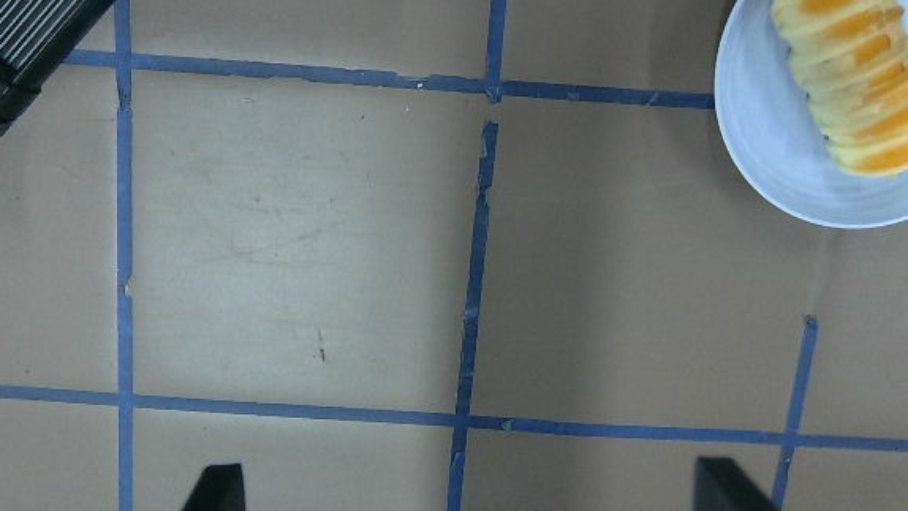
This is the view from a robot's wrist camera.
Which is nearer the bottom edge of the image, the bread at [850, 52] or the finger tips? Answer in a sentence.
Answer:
The finger tips are closer to the bottom edge than the bread at [850, 52].
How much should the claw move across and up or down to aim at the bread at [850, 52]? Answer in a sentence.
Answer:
Shift 25 cm to the right and 12 cm up.
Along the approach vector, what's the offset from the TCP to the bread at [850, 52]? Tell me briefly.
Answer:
Looks like 29 cm.
